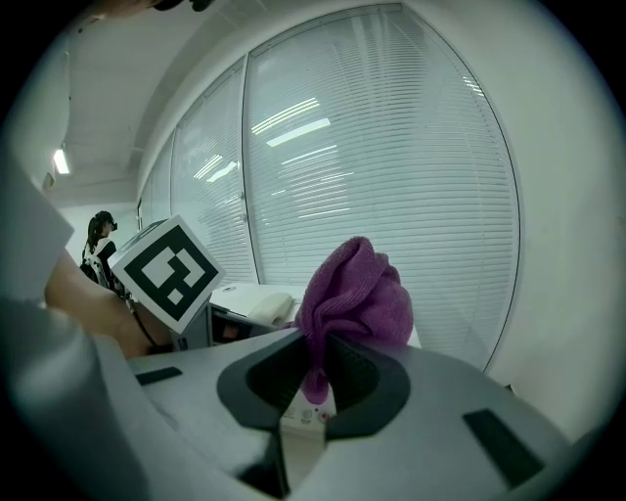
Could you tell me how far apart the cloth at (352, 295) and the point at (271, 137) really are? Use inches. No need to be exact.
30
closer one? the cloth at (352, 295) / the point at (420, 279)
cloth at (352, 295)
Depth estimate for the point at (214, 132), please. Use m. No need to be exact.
0.70
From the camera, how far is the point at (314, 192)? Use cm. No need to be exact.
54
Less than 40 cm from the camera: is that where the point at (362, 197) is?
No
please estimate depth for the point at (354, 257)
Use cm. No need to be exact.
9
